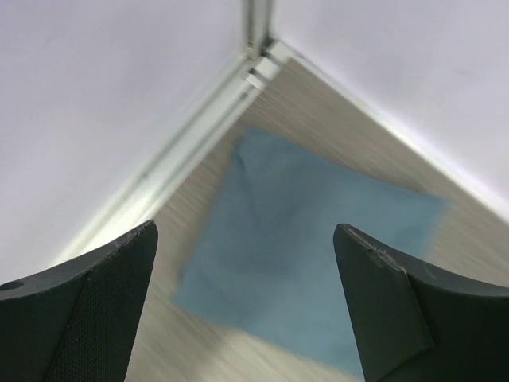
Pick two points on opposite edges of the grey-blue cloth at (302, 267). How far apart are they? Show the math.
Physical span ≈ 20.4 cm
Edge pixels: (274, 342), (341, 167)
Span in pixels = sqrt((341 - 274)^2 + (342 - 167)^2) = 187 px
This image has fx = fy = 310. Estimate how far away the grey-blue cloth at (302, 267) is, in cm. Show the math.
Distance = focal length * physical span / span in pixels = 310 * 20.4 / 187 = 33.8 cm
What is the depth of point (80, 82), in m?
0.223
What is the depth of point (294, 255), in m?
0.341
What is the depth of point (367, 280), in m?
0.117
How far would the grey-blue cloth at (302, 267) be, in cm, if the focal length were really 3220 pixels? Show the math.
Distance = focal length * physical span / span in pixels = 3220 * 20.4 / 187 = 351.3 cm
